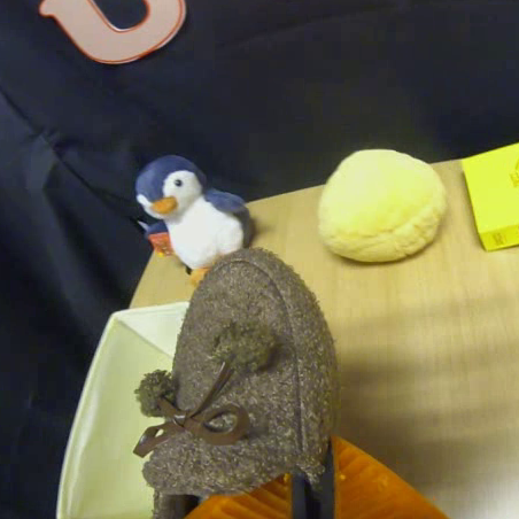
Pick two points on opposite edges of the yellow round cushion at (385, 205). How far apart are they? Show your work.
True span ≈ 15.5 cm
Endpoints: (319, 205), (444, 205)
Span in the image = 444 - 319 = 125 px
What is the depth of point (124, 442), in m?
0.315
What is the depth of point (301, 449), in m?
0.112
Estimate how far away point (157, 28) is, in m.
0.462
